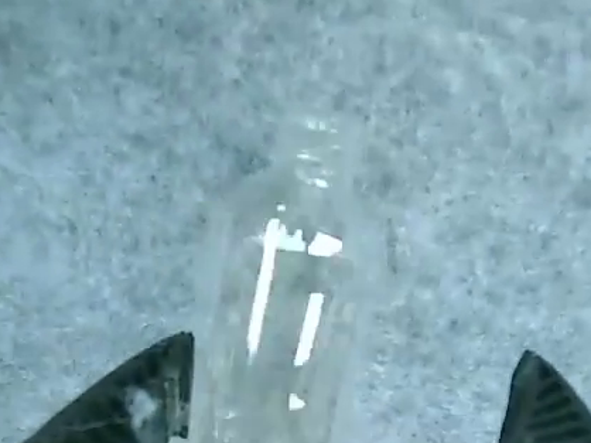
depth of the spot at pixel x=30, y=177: 6.1 inches.
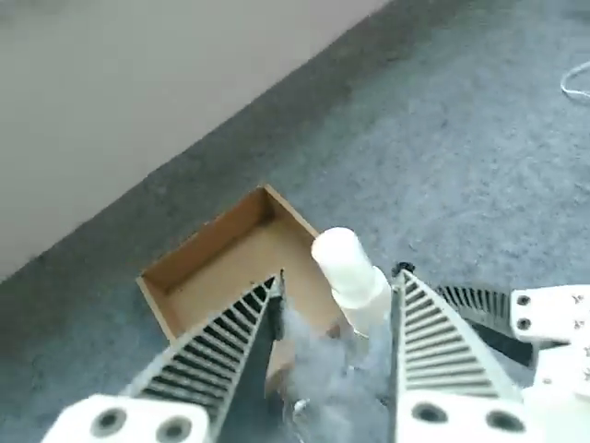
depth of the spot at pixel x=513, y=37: 20.4 inches.
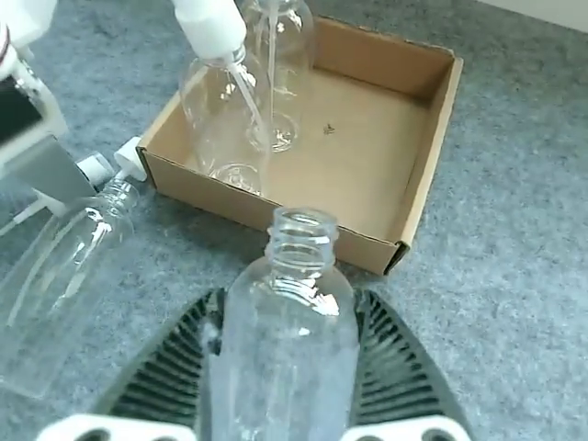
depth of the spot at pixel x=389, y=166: 10.9 inches.
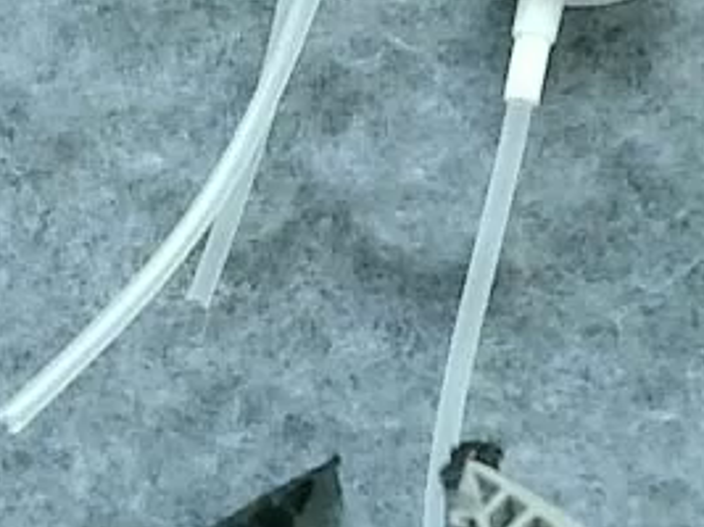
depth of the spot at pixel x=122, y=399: 6.0 inches.
